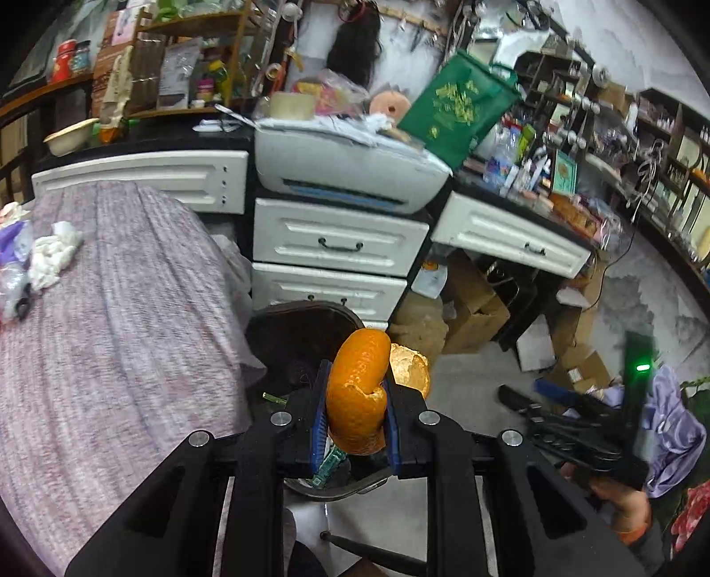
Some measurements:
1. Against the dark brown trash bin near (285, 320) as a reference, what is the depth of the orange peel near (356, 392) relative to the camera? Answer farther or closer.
Closer
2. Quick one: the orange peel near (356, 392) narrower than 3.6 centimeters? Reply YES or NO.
YES
